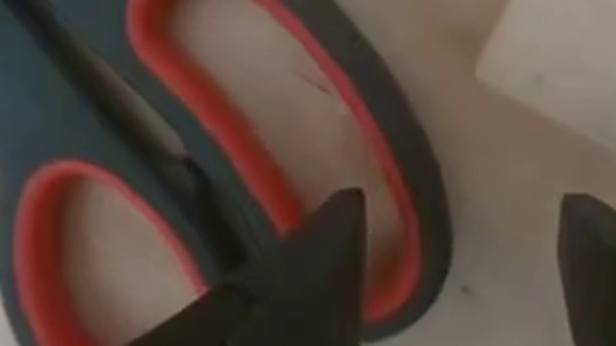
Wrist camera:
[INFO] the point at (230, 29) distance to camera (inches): 4.7
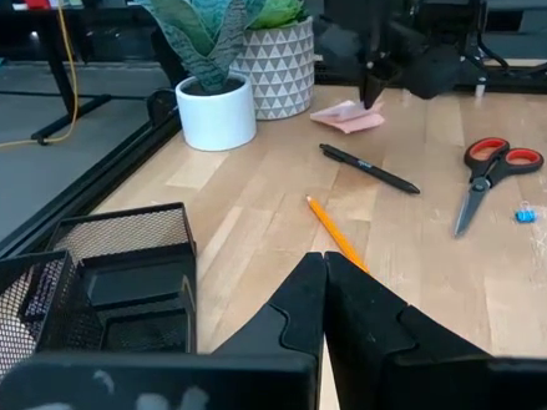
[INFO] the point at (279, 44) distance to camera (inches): 20.9
